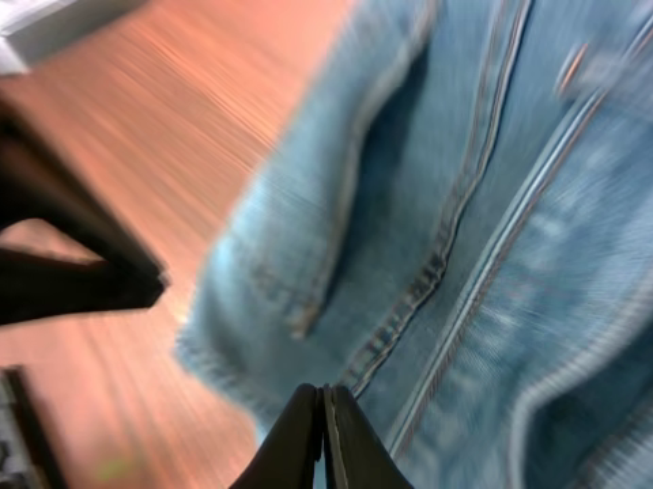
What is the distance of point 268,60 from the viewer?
0.293 metres

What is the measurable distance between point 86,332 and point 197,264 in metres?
0.149

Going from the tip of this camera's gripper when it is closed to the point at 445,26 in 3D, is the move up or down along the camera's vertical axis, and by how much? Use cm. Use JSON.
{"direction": "up", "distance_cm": 14.5}

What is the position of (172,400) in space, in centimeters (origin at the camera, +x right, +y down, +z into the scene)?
(-11.0, 11.1, 31.2)

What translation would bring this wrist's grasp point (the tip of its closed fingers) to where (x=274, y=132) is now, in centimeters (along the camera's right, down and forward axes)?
(-3.3, -10.7, 19.0)

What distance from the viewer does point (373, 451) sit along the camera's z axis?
64 millimetres

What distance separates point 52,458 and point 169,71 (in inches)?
13.78

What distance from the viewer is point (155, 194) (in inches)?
13.47

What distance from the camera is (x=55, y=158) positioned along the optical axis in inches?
5.56

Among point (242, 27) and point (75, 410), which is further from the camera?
point (75, 410)

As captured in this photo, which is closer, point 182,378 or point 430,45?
point 430,45

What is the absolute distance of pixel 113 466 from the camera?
34.1 centimetres

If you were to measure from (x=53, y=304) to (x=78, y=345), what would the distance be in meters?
0.279

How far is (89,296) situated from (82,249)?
22 mm

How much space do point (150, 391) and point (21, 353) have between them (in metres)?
0.207

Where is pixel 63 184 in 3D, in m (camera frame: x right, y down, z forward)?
(-0.081, -0.019, 0.135)

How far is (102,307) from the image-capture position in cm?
15.3

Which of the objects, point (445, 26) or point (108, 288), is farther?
point (445, 26)

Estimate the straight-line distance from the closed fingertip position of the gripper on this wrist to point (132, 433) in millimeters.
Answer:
299

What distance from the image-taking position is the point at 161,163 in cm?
34.3

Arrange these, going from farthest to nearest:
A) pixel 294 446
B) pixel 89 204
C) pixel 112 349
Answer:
pixel 112 349
pixel 89 204
pixel 294 446

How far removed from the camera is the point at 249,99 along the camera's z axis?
299mm

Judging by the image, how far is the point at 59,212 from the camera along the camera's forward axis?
0.413 feet

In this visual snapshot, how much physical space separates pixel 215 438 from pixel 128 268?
0.182 meters

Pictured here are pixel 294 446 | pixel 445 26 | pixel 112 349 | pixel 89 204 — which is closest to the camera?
pixel 294 446

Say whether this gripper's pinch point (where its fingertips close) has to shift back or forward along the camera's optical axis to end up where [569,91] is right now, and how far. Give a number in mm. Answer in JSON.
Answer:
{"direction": "forward", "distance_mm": 99}

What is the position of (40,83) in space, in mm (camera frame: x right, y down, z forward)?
(-308, -174, 467)
